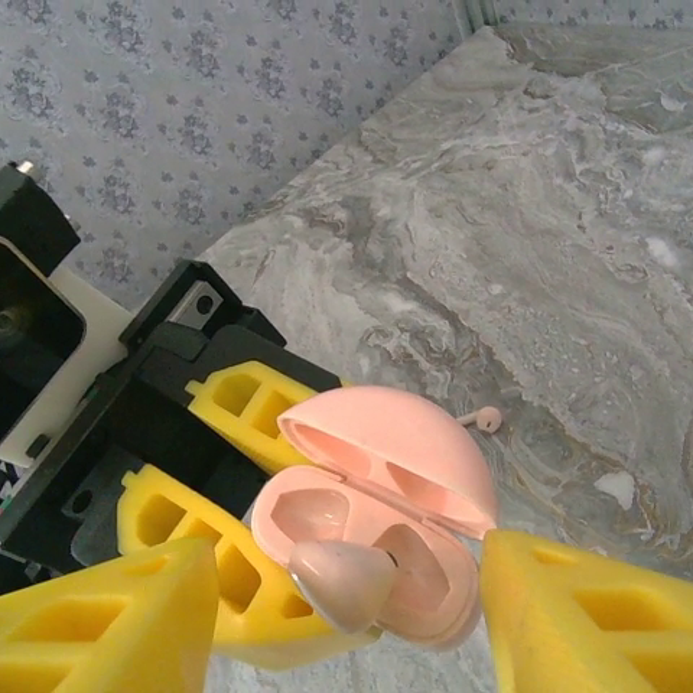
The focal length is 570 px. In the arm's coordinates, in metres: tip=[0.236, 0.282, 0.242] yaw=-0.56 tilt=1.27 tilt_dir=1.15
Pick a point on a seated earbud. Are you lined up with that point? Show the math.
Seated earbud: at (345, 578)
Where the gripper would land if it went straight down: (350, 561)
Offset right in the image ≈ -0.001 m
Offset up in the image ≈ -0.003 m
Image right, in the arm's axes = (cos(yaw), sin(yaw)) = (cos(-0.56), sin(-0.56)) = (0.847, -0.531)
Image up, in the arm's axes = (-sin(yaw), cos(yaw)) = (0.531, 0.847)
Move = offset right × image right + offset up × image up = -0.001 × (0.847, -0.531) + (-0.003) × (0.531, 0.847) = (-0.002, -0.002) m
Goal = tip + move = (0.236, 0.282) + (-0.002, -0.002) = (0.234, 0.280) m
Length of the move = √((-0.002)² + (-0.002)²) = 0.003 m
Lined up (within 0.02 m)? 0.003 < 0.02, so yes
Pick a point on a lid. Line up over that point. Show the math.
Lid: at (384, 436)
Where the gripper would land if it went straight down: (350, 561)
Offset right in the image ≈ 0.009 m
Offset up in the image ≈ 0.021 m
Image right, in the arm's axes = (cos(yaw), sin(yaw)) = (cos(-0.56), sin(-0.56)) = (0.847, -0.531)
Image up, in the arm's axes = (-sin(yaw), cos(yaw)) = (0.531, 0.847)
Move = offset right × image right + offset up × image up = 0.009 × (0.847, -0.531) + 0.021 × (0.531, 0.847) = (0.019, 0.013) m
Goal = tip + move = (0.236, 0.282) + (0.019, 0.013) = (0.255, 0.295) m
Length of the move = √(0.019² + 0.013²) = 0.023 m
Already lined up (within 0.02 m)? 0.023 ≥ 0.02, so no
